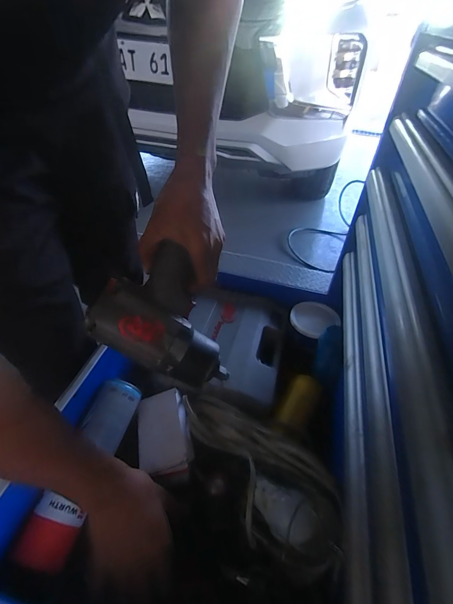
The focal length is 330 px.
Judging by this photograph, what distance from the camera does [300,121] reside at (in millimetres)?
1669

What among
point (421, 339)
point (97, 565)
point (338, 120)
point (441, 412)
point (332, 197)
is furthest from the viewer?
point (332, 197)

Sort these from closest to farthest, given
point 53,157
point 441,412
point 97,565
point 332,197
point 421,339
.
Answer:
point 441,412
point 421,339
point 97,565
point 53,157
point 332,197

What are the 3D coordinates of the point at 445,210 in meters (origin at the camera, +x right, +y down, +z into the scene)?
(0.173, -0.073, 0.258)

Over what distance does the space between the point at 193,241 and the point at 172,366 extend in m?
0.15

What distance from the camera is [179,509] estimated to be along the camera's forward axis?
0.46 metres

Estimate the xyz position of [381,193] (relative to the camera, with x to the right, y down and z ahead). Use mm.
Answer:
(219, -154, 461)

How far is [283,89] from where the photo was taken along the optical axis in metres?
1.42

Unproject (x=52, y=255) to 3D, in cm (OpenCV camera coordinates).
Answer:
(-25.1, -6.6, 47.0)

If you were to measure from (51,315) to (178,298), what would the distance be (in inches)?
7.27

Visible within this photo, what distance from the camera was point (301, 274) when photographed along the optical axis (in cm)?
156.0

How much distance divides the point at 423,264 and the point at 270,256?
163.9 centimetres

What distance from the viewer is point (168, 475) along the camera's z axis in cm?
48.3

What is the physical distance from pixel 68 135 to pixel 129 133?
86 millimetres

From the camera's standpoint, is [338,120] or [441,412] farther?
[338,120]

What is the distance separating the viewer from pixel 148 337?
36.4 centimetres

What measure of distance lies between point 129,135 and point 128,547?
1.764 ft

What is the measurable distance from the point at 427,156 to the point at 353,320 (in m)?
0.24

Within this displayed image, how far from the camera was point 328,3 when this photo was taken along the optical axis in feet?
4.76

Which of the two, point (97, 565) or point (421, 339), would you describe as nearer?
point (421, 339)

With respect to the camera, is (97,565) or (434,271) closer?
(434,271)

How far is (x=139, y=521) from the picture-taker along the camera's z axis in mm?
376

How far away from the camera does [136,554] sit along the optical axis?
370mm
